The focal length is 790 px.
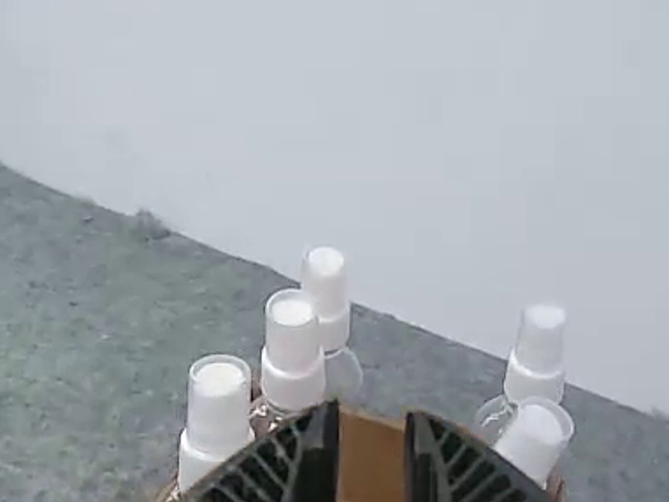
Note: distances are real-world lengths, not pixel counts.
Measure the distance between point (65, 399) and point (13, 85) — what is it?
1.060 feet

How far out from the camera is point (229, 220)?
1.992 feet

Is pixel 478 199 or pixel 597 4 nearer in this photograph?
pixel 597 4

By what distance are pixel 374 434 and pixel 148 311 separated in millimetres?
214

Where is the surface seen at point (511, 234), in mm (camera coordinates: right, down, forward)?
(113, -11, 498)

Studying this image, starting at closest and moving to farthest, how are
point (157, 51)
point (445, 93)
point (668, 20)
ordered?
point (668, 20), point (445, 93), point (157, 51)

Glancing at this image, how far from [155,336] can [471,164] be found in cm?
22.4

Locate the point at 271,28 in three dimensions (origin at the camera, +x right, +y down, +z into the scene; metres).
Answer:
(-0.041, -0.146, 0.534)

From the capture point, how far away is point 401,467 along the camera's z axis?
0.38m

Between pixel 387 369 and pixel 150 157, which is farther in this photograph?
pixel 150 157

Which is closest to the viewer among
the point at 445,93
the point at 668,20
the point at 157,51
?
the point at 668,20

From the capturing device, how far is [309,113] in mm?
541

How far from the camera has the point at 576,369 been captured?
1.658ft

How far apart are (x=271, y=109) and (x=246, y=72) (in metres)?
0.03

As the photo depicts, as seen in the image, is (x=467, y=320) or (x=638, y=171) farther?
(x=467, y=320)

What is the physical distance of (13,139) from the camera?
68.4cm

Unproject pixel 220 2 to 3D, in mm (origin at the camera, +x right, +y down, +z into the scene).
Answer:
(-75, -165, 545)

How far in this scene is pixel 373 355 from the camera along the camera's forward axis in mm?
514

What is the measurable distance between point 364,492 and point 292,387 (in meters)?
0.13

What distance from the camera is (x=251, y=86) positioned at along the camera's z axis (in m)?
0.56

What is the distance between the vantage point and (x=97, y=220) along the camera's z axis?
64.1 centimetres

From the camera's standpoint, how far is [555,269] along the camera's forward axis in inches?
19.34

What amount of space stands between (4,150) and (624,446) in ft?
1.77
